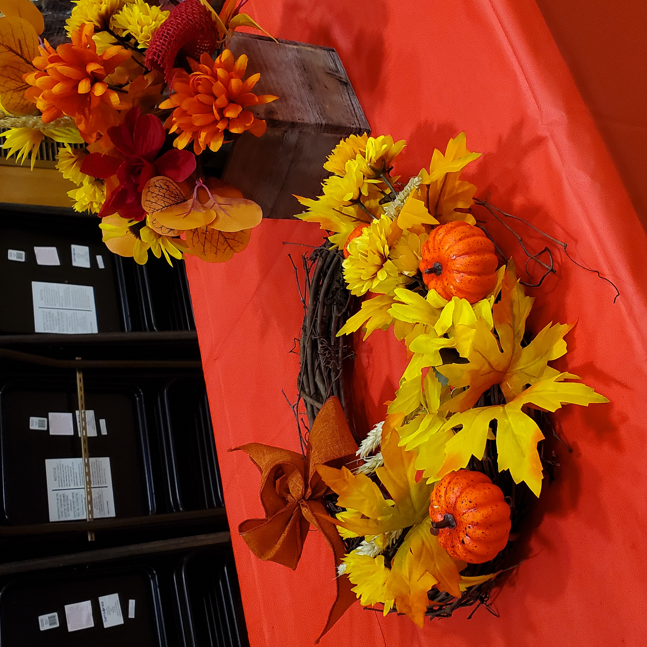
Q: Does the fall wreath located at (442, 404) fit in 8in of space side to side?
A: no
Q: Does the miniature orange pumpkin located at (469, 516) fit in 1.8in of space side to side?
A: no
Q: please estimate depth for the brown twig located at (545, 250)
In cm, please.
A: 84.2
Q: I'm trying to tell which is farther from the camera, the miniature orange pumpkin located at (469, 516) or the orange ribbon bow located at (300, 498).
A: orange ribbon bow
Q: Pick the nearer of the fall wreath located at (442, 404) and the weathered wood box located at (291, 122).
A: fall wreath
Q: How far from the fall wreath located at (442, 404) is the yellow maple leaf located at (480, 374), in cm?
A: 3.9
